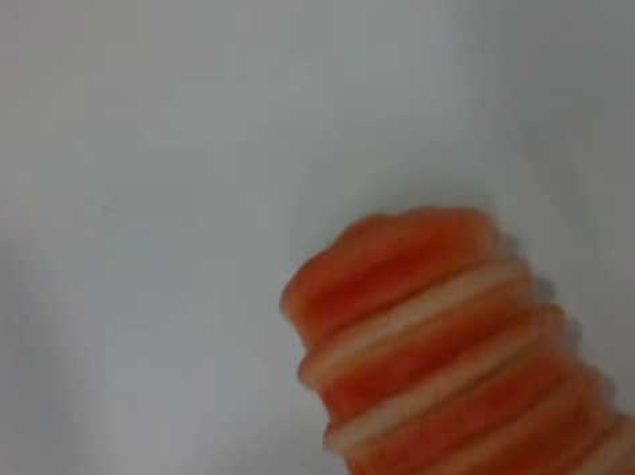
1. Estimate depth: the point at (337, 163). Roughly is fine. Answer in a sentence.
The depth of the point at (337, 163) is 0.21 metres.
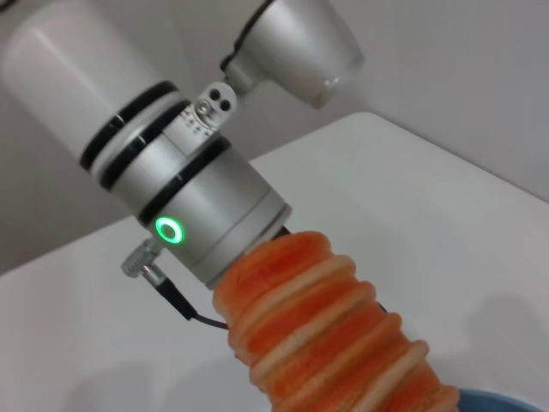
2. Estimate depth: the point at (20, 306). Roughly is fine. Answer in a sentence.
The depth of the point at (20, 306) is 0.54 metres.
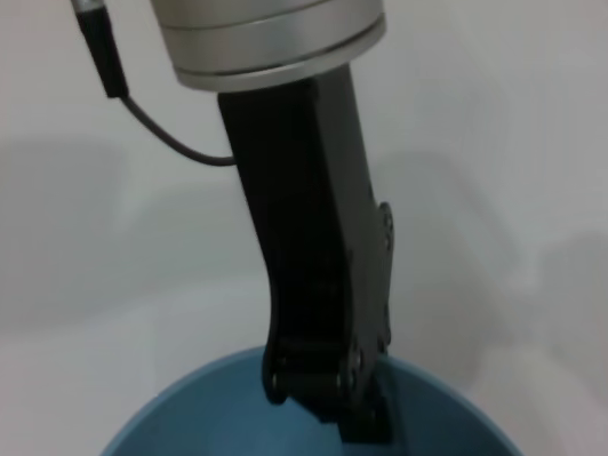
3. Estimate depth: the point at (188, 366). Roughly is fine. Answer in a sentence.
The depth of the point at (188, 366) is 0.32 metres.
